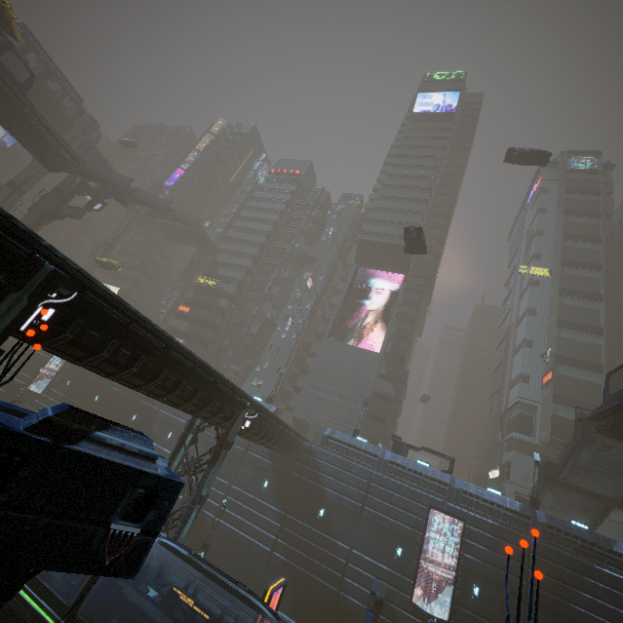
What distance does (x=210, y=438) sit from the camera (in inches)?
1270

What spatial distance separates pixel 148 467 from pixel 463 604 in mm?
28934

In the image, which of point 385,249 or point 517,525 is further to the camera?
point 385,249

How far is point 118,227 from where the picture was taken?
60.6 m

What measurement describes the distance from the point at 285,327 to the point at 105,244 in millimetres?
39540

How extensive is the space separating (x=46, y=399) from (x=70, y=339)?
4159cm

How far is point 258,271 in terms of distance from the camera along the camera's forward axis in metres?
60.0

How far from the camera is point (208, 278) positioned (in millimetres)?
57472

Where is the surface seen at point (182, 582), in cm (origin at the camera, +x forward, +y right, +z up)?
(2210, -913, -1917)

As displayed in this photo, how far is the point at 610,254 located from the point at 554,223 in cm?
1043

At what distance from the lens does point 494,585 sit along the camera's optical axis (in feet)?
73.7

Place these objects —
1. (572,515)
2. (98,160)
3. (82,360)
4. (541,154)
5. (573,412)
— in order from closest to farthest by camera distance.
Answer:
1. (82,360)
2. (572,515)
3. (541,154)
4. (573,412)
5. (98,160)

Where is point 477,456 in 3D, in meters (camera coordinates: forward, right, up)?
(60.98, 32.27, -28.29)

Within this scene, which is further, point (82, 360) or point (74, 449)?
point (82, 360)

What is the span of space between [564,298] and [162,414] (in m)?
59.7

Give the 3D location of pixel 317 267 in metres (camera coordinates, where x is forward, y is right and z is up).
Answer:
(57.39, 1.03, 8.11)

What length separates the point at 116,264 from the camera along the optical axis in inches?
1733

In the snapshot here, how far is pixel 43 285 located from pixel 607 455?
36.4m

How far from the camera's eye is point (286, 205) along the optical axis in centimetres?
6513

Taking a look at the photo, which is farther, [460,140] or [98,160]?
[460,140]

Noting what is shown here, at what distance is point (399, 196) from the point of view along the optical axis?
183ft

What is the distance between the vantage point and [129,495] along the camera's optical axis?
4156 millimetres

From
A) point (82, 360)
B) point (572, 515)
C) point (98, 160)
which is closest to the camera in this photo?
point (82, 360)
